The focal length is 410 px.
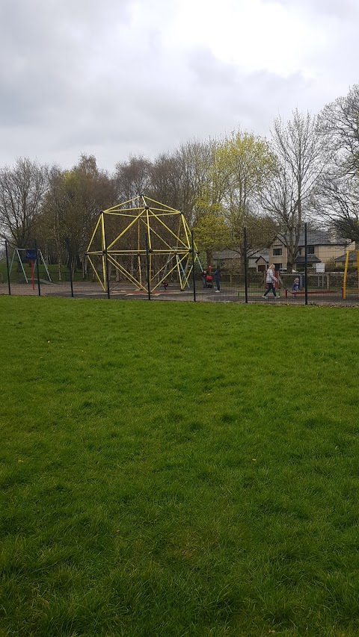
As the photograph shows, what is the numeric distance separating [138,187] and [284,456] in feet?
167

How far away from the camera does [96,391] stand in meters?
5.66

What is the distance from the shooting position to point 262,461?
3.69m

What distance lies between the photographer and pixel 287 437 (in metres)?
4.16

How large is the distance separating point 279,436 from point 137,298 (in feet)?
52.1

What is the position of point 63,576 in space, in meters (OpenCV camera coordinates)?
(-0.68, 1.53, 2.40)

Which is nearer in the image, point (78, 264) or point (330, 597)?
point (330, 597)

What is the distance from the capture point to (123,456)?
3.84m

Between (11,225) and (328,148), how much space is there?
3964 cm

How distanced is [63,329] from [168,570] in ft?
26.6

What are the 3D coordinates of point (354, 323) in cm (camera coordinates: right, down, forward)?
(417, 12, 964)

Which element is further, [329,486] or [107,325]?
[107,325]

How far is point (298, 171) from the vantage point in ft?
113

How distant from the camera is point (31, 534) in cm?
277

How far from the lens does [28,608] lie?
219 cm

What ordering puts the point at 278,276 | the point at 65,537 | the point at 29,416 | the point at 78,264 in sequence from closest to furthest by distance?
the point at 65,537, the point at 29,416, the point at 278,276, the point at 78,264

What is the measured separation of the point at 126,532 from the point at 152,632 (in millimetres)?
746

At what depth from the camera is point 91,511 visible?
298cm

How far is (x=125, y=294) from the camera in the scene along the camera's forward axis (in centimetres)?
2281

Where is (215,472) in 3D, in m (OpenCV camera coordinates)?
(0.31, 1.34, 3.52)

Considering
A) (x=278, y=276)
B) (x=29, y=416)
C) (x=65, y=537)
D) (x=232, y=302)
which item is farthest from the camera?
(x=278, y=276)

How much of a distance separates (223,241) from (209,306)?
72.9 feet

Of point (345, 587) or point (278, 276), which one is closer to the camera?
point (345, 587)
